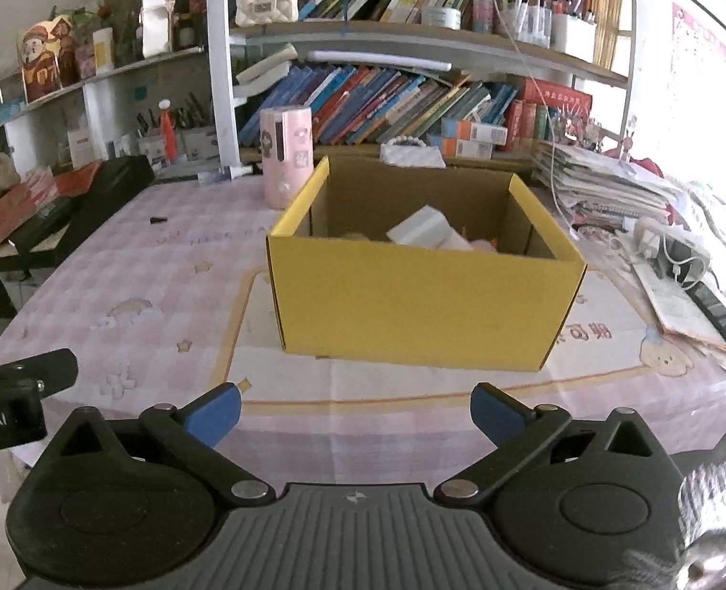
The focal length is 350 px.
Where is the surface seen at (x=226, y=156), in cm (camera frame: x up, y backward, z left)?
(30.0, -69.0, 29.2)

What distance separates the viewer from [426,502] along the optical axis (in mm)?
53

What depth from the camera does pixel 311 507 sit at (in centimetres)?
5.1

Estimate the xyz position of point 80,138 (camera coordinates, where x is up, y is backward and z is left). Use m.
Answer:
(0.445, -0.691, 0.784)

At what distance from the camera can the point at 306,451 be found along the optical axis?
0.788 ft

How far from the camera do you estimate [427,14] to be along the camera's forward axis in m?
0.552

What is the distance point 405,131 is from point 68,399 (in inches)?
31.01

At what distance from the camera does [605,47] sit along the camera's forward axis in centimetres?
55.4

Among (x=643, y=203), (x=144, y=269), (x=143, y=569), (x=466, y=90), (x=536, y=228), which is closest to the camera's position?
(x=143, y=569)

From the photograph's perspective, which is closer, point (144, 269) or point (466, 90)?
point (144, 269)

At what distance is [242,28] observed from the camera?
536mm

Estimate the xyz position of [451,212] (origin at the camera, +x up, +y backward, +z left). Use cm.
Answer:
(10.4, -43.5, -11.2)

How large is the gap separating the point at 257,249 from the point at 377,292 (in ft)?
0.834

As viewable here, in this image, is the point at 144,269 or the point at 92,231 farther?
the point at 92,231

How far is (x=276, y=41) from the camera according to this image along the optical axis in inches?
25.37

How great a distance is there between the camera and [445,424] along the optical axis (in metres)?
0.260

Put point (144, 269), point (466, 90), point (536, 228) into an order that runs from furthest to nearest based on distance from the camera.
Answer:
1. point (466, 90)
2. point (144, 269)
3. point (536, 228)

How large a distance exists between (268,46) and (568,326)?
921mm

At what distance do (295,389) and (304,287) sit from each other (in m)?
0.086

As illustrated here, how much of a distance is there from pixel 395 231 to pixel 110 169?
72.6cm

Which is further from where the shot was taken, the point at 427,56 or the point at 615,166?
the point at 427,56

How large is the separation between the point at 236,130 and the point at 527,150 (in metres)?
0.688

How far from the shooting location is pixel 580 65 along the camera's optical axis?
568 millimetres
